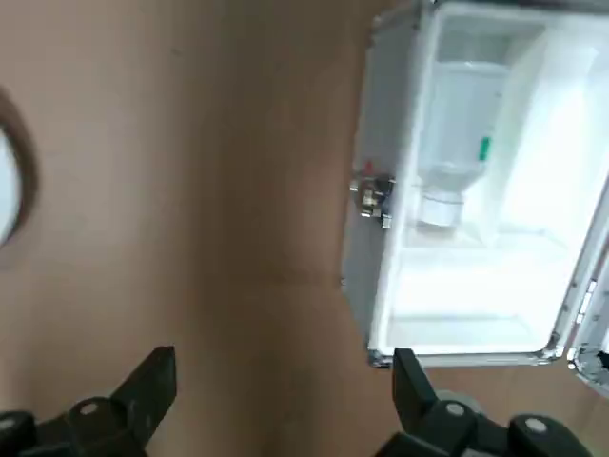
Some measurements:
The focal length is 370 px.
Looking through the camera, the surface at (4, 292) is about 0.35 metres away.
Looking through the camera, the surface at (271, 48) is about 0.30 metres away.
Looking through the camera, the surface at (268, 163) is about 0.33 metres away.
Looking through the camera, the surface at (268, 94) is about 0.31 metres away.
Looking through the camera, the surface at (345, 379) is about 0.43 metres away.
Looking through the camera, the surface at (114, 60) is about 0.29 metres away.
